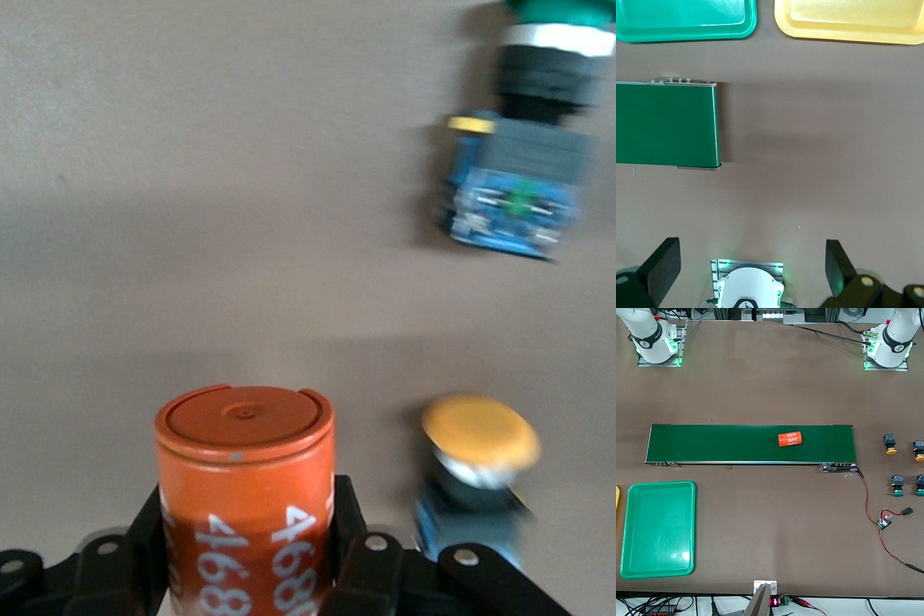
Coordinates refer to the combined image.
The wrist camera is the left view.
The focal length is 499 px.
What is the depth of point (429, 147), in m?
0.175
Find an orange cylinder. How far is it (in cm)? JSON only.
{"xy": [247, 493], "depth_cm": 10.9}
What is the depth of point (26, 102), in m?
0.169
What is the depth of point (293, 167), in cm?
17.6
